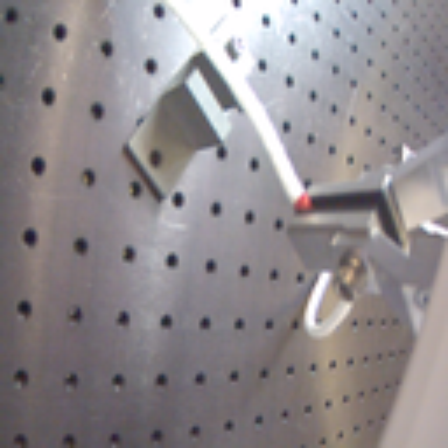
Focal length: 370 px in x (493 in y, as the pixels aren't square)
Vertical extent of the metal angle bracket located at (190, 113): 3.0 centimeters.
